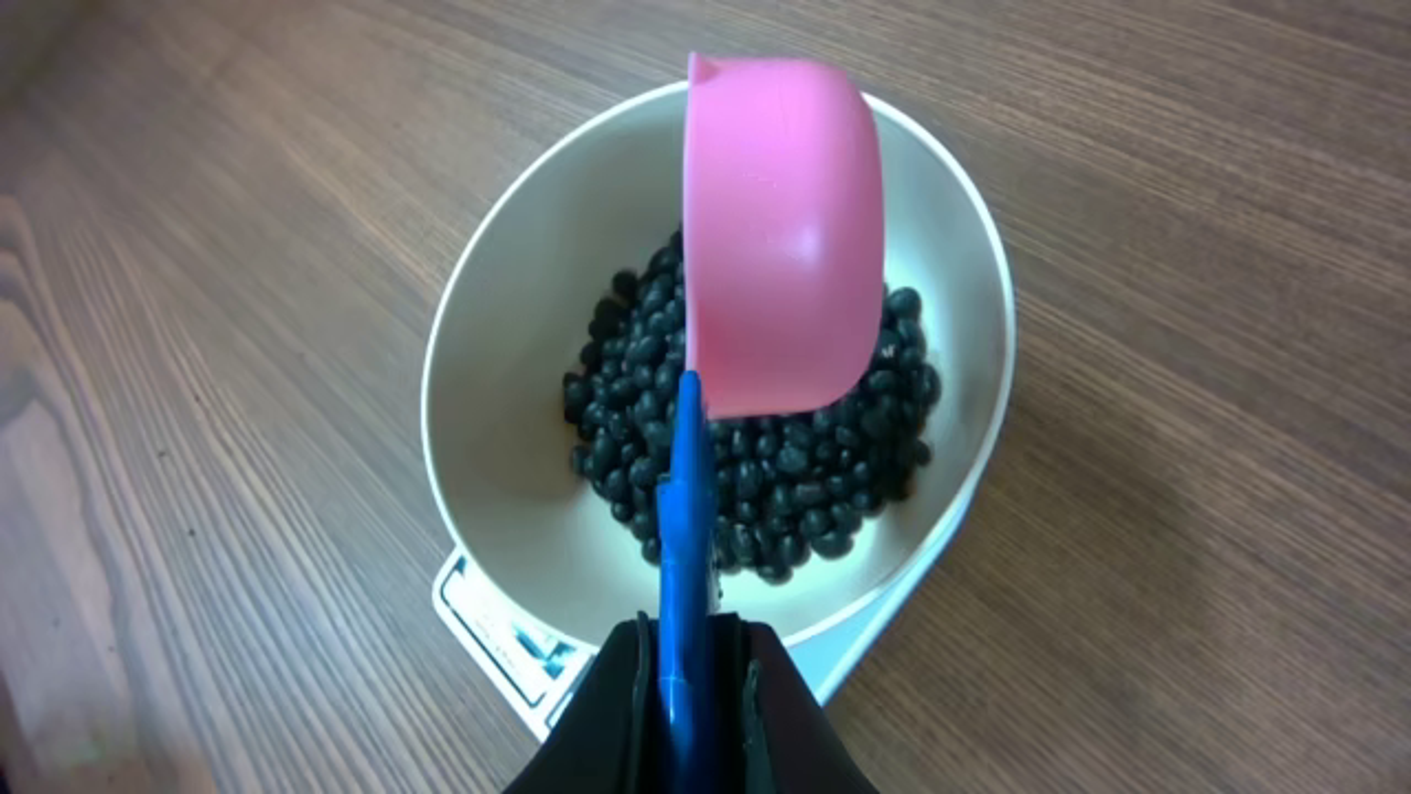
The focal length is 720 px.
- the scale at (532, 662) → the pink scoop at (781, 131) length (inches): 8.8
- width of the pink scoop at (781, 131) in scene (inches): 1.4
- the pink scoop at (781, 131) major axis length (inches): 2.7
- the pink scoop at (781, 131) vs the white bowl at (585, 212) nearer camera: pink scoop
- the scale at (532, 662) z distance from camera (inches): 10.8
